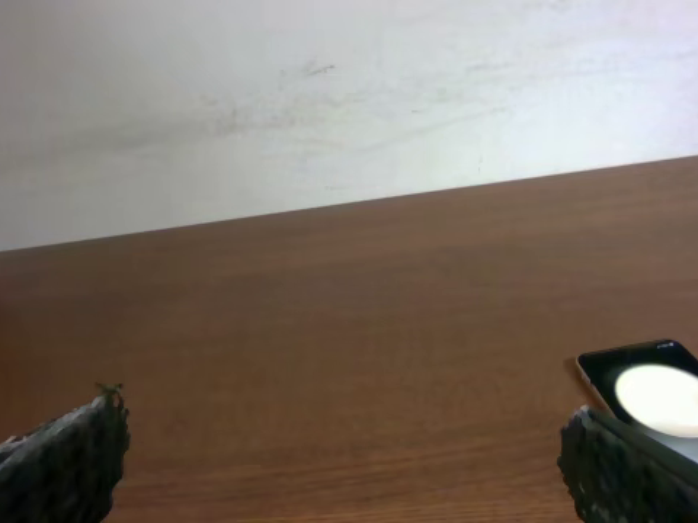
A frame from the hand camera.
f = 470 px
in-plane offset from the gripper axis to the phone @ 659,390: right 0.19 m, then down 0.13 m
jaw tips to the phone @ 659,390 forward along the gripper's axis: 0.16 m
